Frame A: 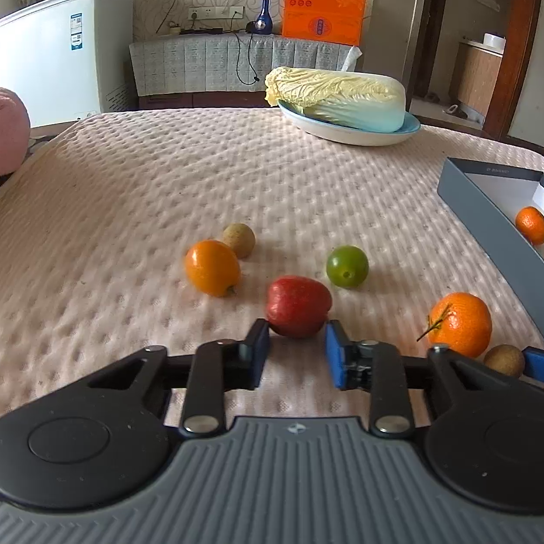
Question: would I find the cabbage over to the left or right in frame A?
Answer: right

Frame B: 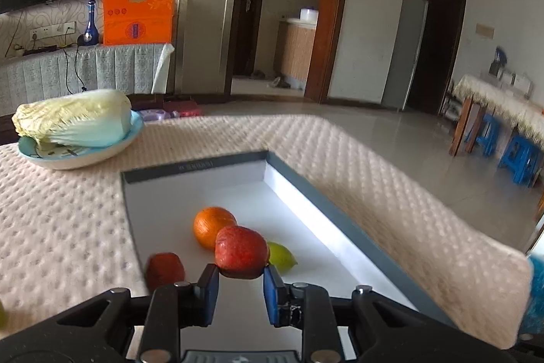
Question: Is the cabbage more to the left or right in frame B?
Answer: left

